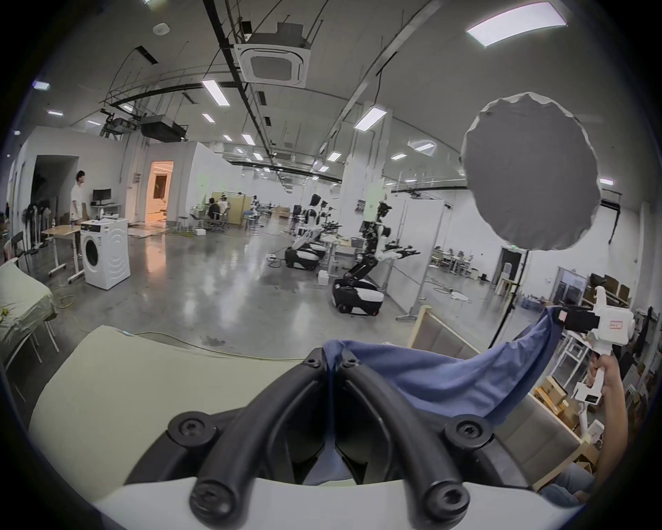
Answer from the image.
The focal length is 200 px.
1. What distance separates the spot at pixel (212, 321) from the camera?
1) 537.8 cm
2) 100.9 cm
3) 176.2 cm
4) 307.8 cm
3
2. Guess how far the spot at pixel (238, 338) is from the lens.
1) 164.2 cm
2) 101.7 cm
1
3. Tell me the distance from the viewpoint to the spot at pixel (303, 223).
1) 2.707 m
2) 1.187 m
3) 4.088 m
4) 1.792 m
3
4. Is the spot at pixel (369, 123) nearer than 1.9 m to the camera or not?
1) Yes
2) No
2
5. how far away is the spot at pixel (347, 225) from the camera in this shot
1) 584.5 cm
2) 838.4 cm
1
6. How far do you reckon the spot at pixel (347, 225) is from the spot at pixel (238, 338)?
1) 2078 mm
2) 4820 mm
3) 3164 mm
2
